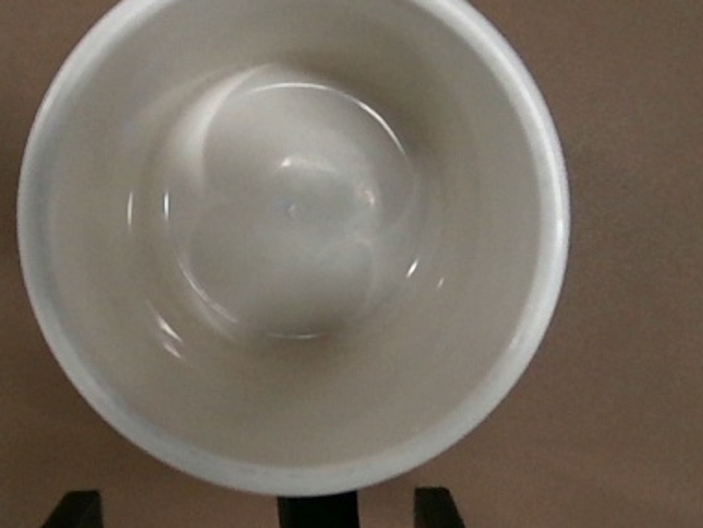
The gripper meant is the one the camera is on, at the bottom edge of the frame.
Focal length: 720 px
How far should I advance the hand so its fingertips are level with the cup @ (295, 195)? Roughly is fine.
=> 2 in
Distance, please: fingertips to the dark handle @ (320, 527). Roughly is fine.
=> 2 in
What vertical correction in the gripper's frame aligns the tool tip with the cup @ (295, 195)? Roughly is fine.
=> up: 3 in
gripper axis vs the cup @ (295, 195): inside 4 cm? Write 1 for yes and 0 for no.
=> 0
